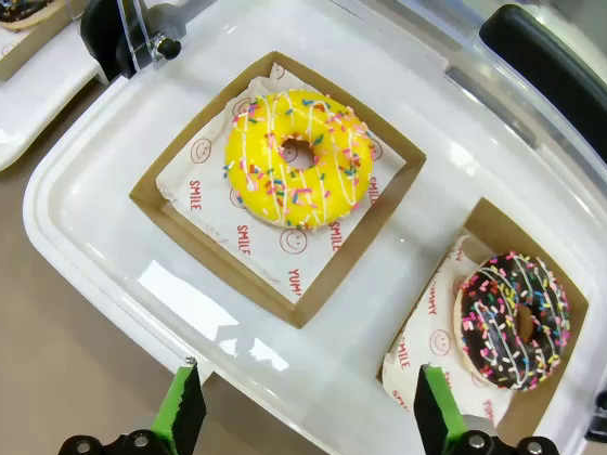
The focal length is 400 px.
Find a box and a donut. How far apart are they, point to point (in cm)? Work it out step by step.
Box: at (145, 195), depth ≈ 22.9 cm
Donut: at (285, 195), depth ≈ 22.6 cm
Gap across the image ≈ 8.6 cm
Depth gap = 22.9 - 22.6 = 0.3 cm
Total distance = √(gap across the image² + depth gap²) = √(8.6² + 0.3²) = 8.6 cm
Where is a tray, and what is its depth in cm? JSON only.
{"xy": [309, 376], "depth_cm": 24.3}
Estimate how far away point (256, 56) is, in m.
0.273
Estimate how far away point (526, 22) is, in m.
0.067
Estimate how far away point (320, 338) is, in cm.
24.7
